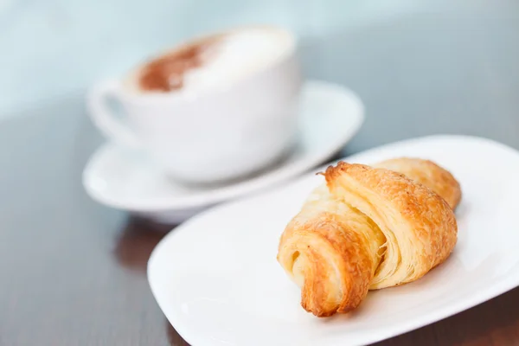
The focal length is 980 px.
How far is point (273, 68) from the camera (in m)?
0.50
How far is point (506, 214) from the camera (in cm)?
40.4
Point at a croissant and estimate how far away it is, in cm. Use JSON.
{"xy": [368, 232], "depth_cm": 39.1}
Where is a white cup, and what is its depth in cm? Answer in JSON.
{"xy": [208, 118], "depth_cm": 49.7}
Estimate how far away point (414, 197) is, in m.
0.39
